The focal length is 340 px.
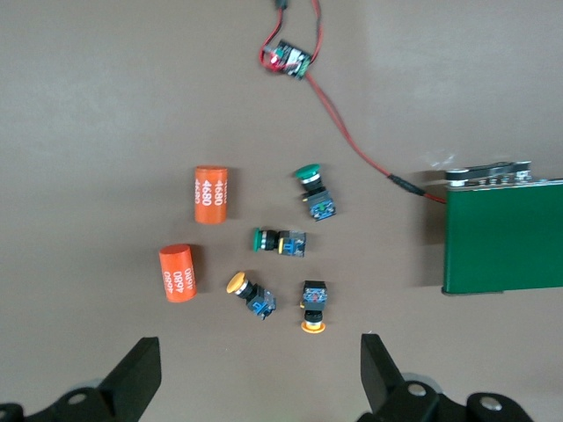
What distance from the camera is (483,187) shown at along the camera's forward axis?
0.442 m

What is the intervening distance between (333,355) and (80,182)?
0.506m

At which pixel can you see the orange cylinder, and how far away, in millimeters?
(177,273), 516 millimeters

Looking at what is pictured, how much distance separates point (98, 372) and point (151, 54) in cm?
55.4

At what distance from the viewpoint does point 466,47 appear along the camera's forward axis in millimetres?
459

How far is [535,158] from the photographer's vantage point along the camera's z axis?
1.626 ft

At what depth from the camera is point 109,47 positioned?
472mm

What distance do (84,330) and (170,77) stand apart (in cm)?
45.5

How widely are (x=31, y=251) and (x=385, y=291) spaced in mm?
588

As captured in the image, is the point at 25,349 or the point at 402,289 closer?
the point at 402,289

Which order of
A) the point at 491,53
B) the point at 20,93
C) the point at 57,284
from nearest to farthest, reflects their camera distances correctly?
the point at 491,53
the point at 20,93
the point at 57,284

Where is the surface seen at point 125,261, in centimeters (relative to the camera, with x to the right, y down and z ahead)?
(-26.2, 7.7, 55.9)

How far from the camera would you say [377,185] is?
20.22 inches

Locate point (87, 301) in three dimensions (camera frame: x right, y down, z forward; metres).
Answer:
(-0.337, 0.148, 0.579)

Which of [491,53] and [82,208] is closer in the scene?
[491,53]

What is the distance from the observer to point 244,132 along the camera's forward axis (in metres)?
0.499

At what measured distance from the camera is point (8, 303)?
0.584m

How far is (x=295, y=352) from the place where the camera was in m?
0.597
